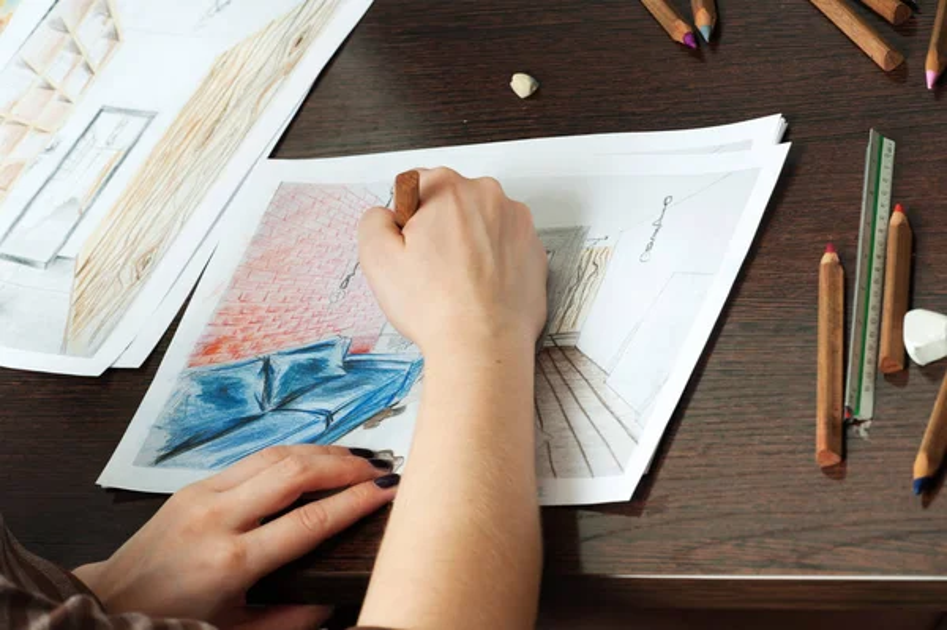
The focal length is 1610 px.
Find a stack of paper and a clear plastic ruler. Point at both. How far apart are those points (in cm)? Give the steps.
Stack of paper: at (365, 376), depth ≈ 88.0 cm
Clear plastic ruler: at (870, 278), depth ≈ 83.0 cm
Gap across the image ≈ 26.9 cm
Depth gap = 88.0 − 83.0 = 5.0 cm
Total distance = √(gap across the image² + depth gap²) = √(26.9² + 5.0²) = 27.4 cm
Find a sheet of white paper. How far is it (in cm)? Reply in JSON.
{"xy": [554, 207], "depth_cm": 92.5}
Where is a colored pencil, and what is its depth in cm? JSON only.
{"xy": [830, 360], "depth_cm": 80.3}
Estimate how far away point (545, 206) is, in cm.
92.8
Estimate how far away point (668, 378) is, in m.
0.82
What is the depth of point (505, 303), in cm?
84.9
